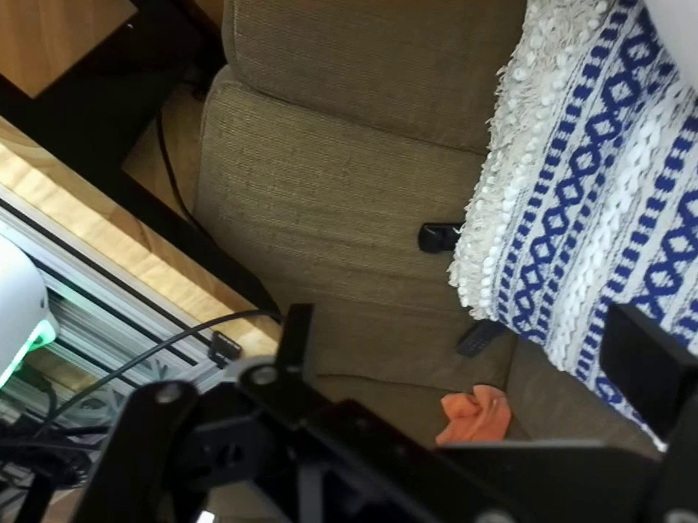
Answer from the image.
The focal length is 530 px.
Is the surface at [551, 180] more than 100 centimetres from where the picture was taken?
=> no
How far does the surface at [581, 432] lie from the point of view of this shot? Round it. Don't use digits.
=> eighty-eight centimetres
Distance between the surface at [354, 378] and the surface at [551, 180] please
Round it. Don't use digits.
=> sixty-one centimetres
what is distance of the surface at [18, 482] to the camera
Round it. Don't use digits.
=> fifty-nine centimetres
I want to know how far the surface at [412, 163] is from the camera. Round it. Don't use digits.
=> seventy-seven centimetres
